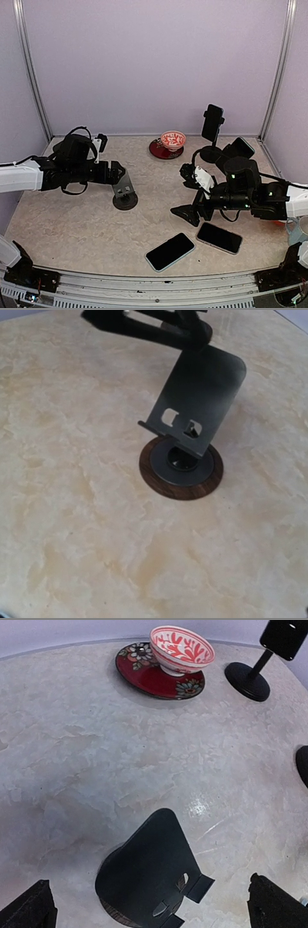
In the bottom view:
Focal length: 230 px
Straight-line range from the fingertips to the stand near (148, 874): 0.04 meters.
